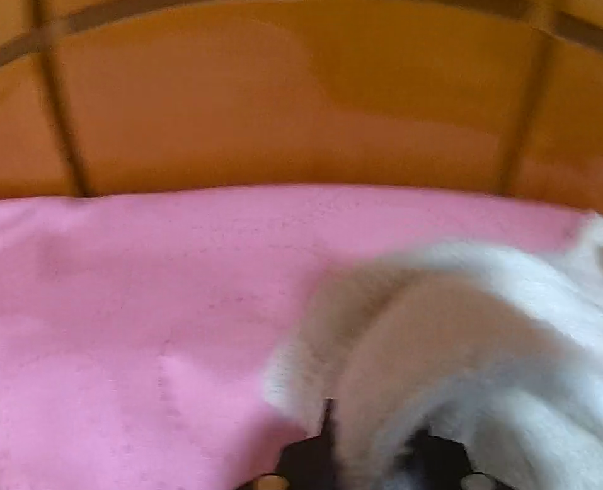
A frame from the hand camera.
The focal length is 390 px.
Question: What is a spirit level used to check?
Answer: A spirit level is used to check whether a surface is perfectly horizontal or vertical.

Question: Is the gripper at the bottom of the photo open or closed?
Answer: Partly open

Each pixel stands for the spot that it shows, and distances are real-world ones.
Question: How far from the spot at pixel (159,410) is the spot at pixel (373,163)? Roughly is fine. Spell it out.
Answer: two hundred sixty-seven millimetres

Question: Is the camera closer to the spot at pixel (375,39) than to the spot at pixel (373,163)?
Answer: yep

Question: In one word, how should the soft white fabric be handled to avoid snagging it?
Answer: Gently

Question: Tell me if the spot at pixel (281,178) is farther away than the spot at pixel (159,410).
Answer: yep

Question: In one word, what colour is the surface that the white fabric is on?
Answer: Pink

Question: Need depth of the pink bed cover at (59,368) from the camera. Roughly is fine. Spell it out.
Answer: one hundred seventy-four millimetres

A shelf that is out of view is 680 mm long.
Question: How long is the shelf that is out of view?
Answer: The shelf is 680 mm long.

